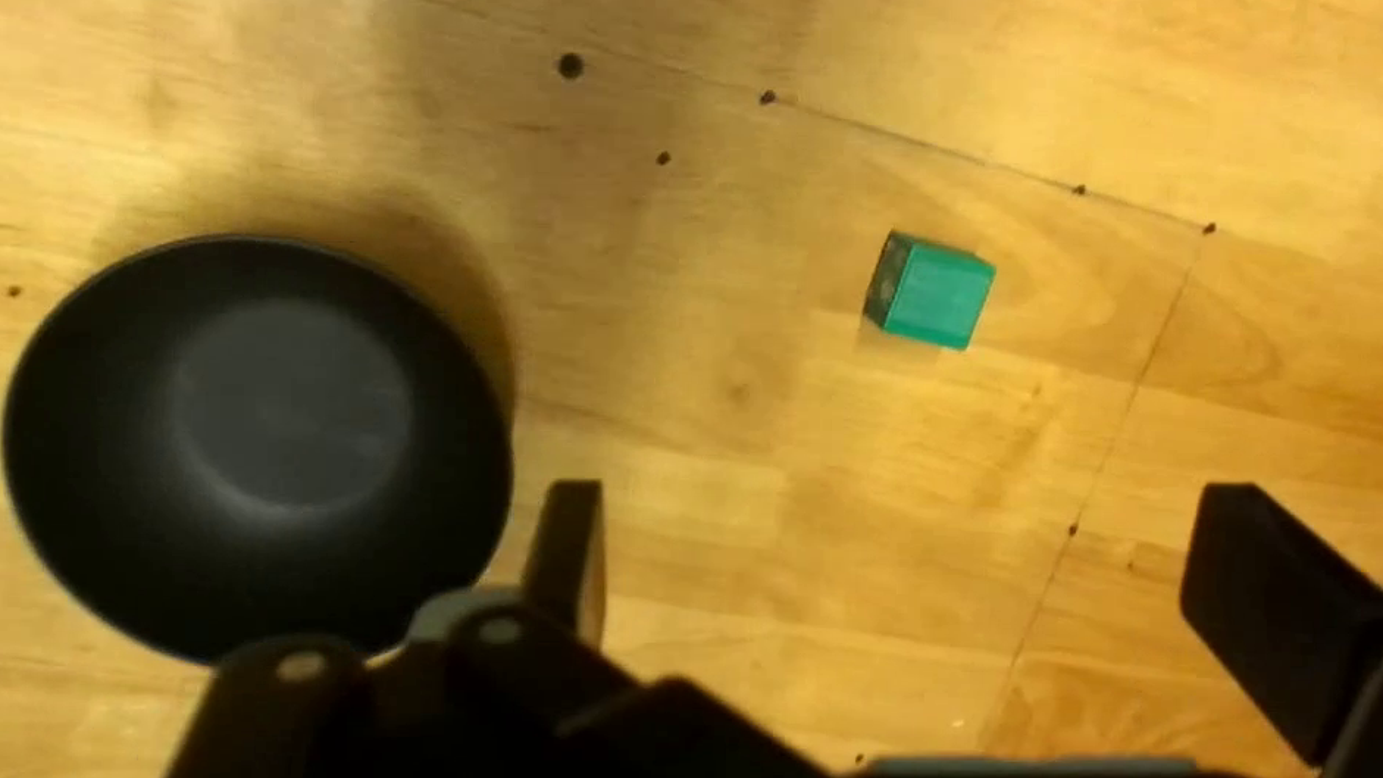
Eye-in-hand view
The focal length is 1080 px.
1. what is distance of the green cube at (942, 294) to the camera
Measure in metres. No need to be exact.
Around 0.44 m.
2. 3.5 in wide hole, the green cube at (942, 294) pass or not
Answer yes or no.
Yes
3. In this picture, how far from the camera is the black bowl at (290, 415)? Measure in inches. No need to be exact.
Looks like 17 in.
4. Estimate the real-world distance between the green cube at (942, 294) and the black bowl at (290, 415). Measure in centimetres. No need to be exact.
I'd say 27 cm.
